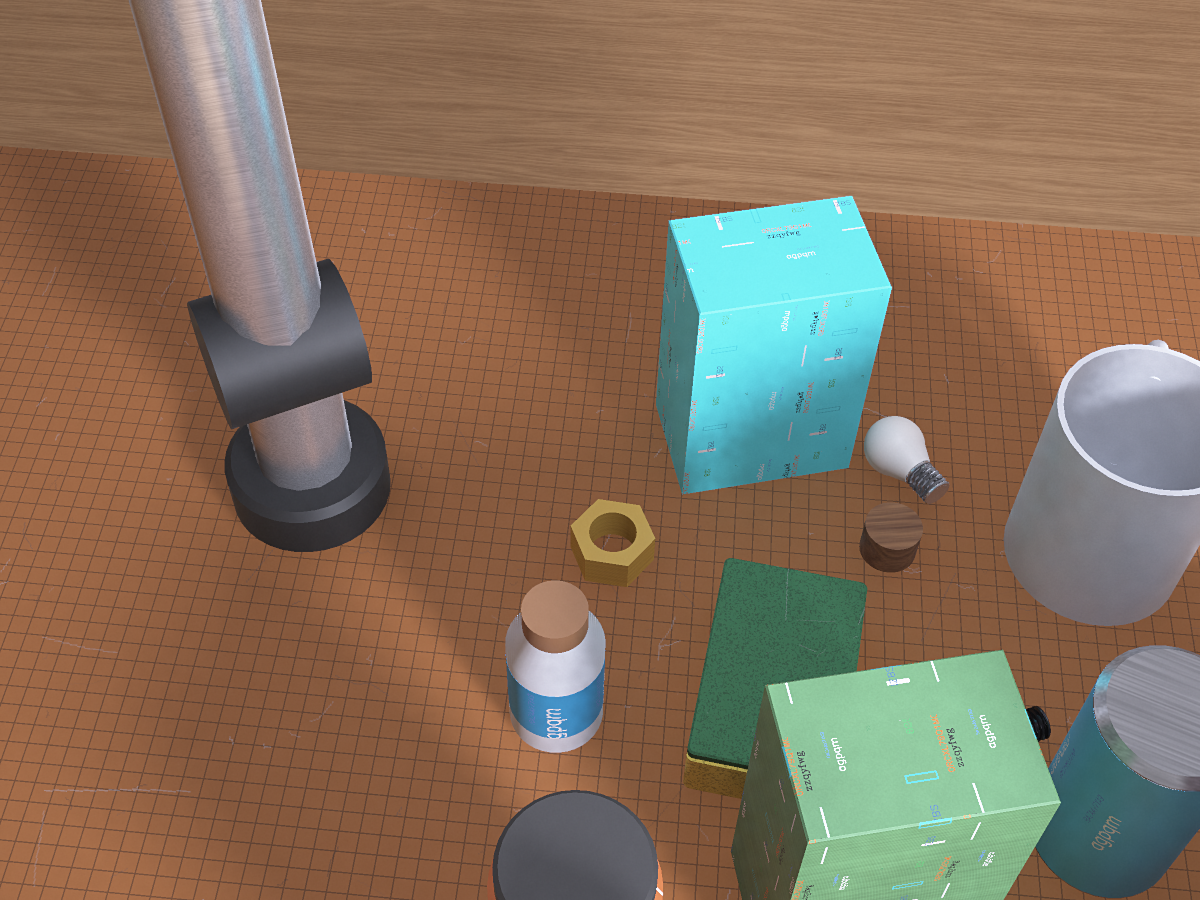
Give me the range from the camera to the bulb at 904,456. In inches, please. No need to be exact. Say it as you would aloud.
thirty-three inches
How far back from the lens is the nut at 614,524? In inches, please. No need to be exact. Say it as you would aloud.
thirty-two inches
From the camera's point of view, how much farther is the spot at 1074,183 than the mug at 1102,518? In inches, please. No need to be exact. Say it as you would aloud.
fifty-three inches
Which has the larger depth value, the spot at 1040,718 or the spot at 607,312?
the spot at 607,312
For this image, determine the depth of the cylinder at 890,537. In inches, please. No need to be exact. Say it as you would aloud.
thirty-two inches
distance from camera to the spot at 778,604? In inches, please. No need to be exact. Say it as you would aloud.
thirty inches
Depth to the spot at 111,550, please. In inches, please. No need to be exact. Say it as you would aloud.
thirty-two inches
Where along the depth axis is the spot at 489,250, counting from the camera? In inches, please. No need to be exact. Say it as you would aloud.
thirty-eight inches
